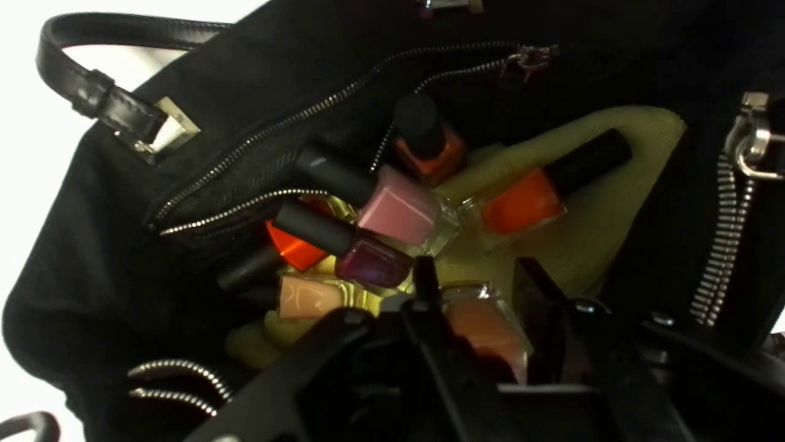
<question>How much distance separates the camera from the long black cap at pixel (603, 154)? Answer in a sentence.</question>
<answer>The camera sees the long black cap at pixel (603, 154) at a depth of 20.4 cm.</answer>
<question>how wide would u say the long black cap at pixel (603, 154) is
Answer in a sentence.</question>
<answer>The real width of the long black cap at pixel (603, 154) is roughly 1.6 cm.</answer>
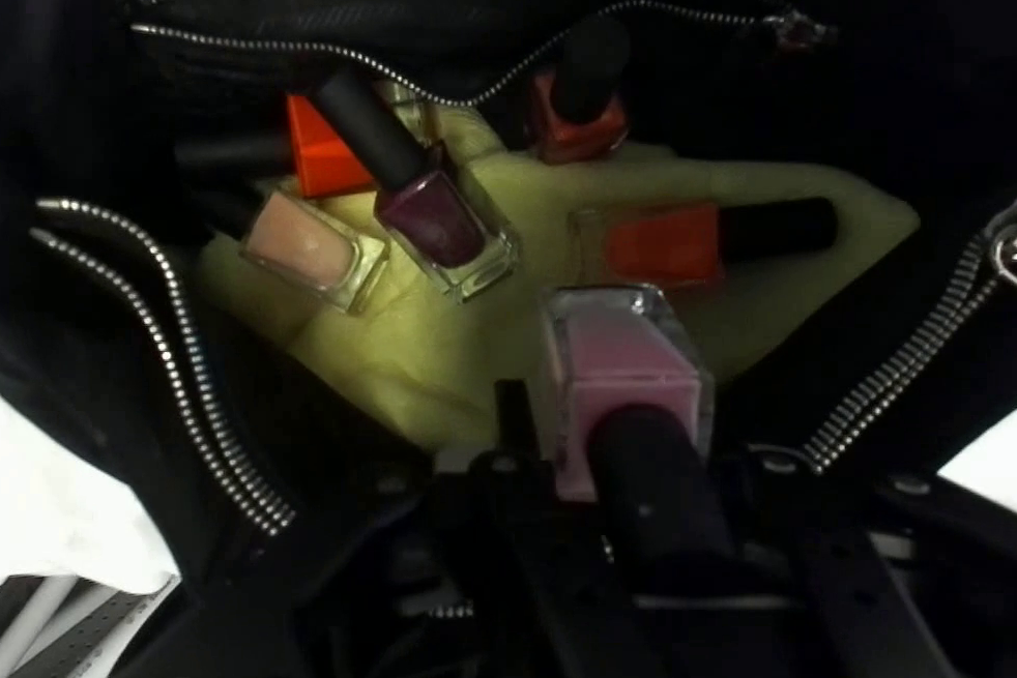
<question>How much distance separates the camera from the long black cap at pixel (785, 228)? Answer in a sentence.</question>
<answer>The camera sees the long black cap at pixel (785, 228) at a depth of 23.8 cm.</answer>
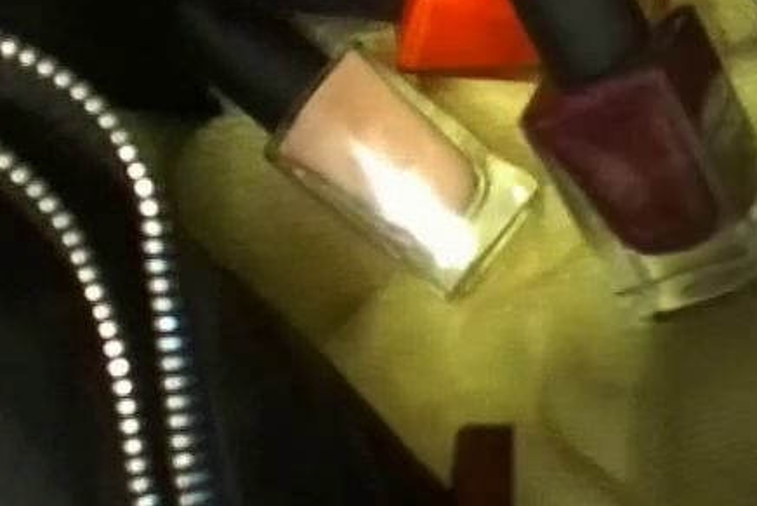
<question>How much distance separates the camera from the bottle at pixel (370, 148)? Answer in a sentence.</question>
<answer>The camera sees the bottle at pixel (370, 148) at a depth of 22.3 cm.</answer>
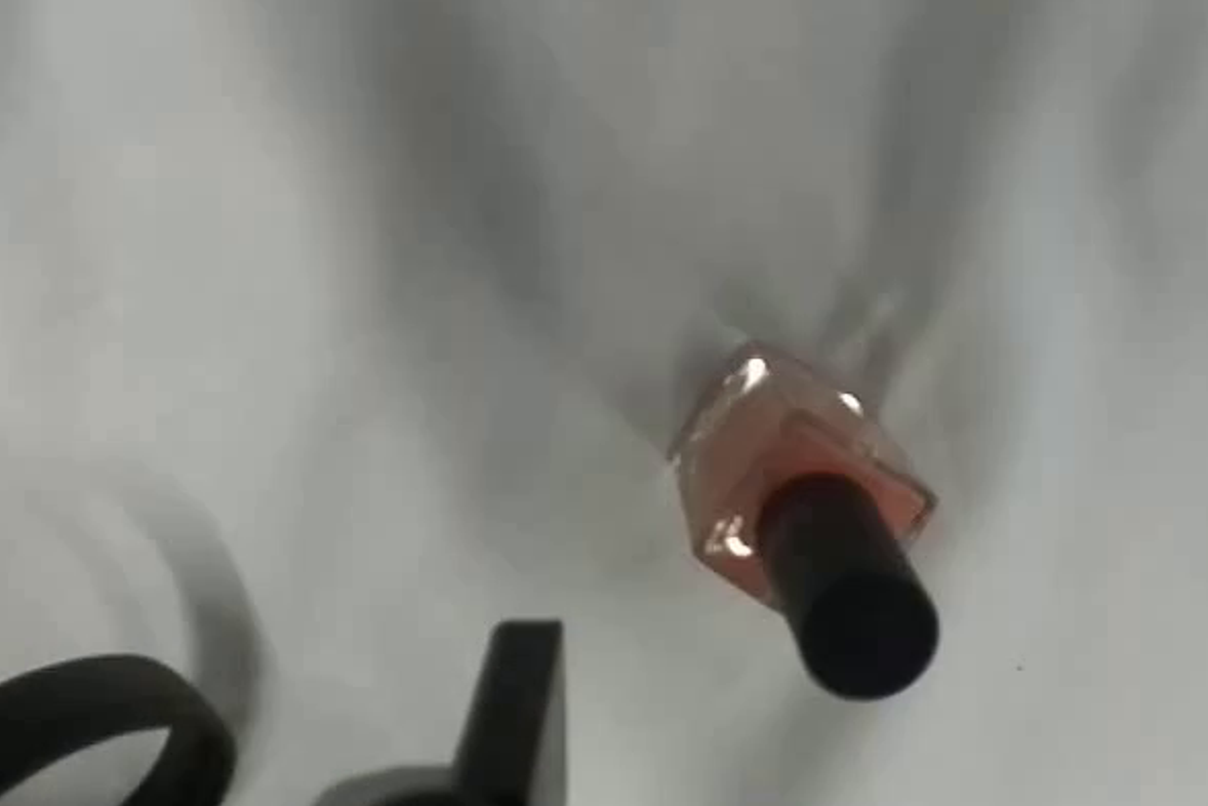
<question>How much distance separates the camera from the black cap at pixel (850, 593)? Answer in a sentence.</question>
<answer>The camera sees the black cap at pixel (850, 593) at a depth of 18.0 cm.</answer>
